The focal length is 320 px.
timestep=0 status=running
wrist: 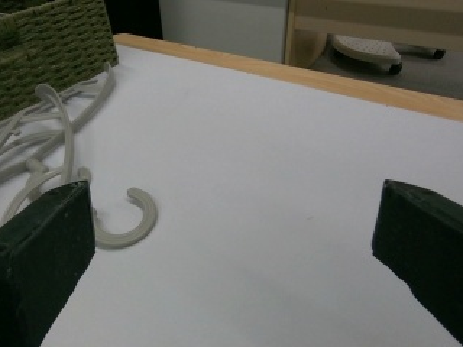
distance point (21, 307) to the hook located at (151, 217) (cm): 21.8
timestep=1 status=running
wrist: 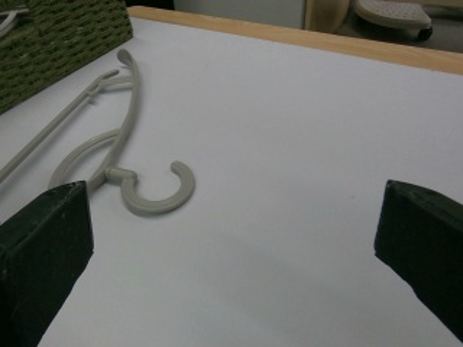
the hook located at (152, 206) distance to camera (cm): 25.5
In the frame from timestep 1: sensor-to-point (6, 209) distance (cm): 26.5
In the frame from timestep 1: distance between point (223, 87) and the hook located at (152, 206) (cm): 18.7
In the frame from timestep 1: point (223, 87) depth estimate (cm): 37.8
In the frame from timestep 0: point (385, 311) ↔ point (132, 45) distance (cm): 61.4
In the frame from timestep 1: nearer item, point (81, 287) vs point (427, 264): point (427, 264)
